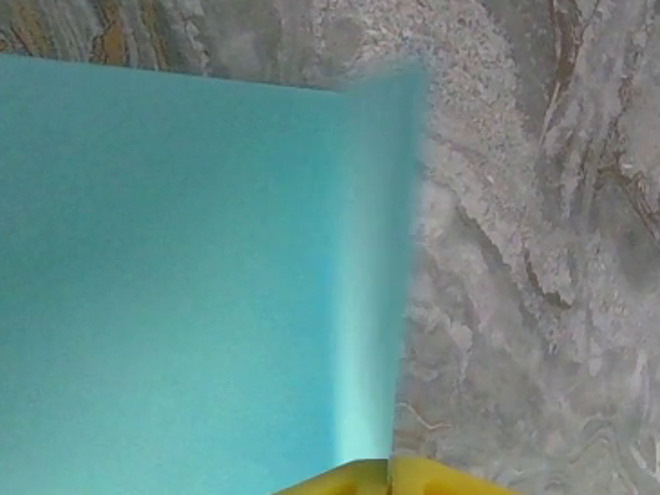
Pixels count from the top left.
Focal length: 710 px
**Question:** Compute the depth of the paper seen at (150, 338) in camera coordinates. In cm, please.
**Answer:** 13.4 cm

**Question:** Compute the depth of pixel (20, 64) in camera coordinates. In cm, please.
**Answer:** 11.4 cm

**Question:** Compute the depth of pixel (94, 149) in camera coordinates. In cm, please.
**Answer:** 12.3 cm

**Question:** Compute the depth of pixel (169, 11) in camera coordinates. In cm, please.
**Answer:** 13.0 cm

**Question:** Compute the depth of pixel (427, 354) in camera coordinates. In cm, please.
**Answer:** 19.6 cm

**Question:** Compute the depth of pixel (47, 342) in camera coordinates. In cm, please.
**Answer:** 12.2 cm

